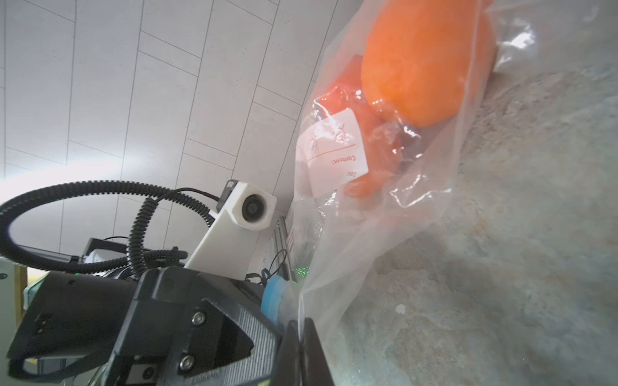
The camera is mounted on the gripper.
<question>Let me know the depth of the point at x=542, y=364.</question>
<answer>8.8 centimetres</answer>
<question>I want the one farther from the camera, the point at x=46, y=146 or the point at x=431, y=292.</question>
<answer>the point at x=46, y=146</answer>
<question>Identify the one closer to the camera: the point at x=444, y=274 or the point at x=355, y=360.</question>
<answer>the point at x=444, y=274</answer>
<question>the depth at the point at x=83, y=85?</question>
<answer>49.0 centimetres</answer>
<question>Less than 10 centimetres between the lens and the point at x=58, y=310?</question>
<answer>no</answer>
